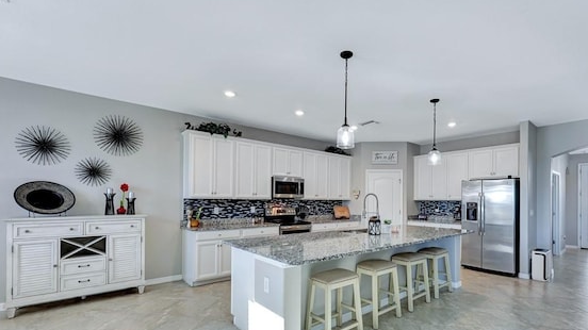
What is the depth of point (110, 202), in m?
3.729
